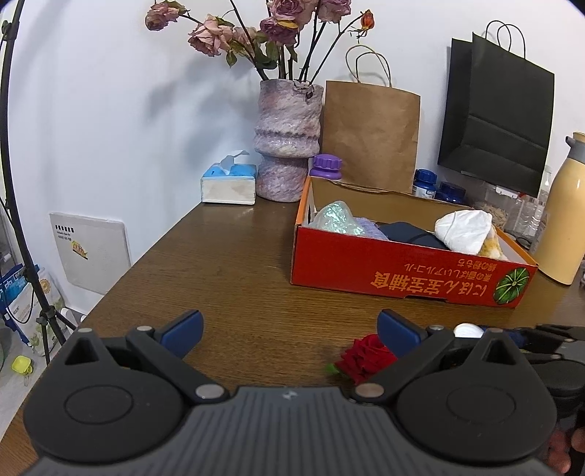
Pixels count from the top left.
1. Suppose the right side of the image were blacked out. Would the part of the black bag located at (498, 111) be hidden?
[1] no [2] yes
2
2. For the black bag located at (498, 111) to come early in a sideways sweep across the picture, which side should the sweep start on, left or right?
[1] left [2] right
2
